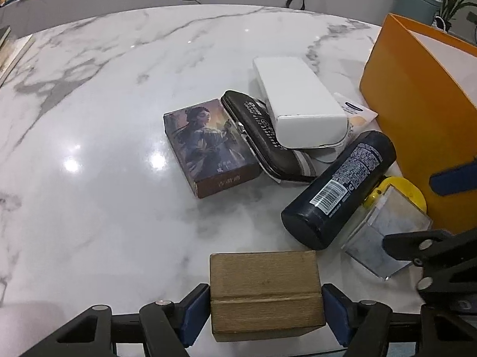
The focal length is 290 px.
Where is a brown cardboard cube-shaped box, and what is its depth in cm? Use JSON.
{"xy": [265, 296], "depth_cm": 13.2}
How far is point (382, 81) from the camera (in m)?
0.288
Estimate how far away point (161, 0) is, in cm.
121.3
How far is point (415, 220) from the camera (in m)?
0.197
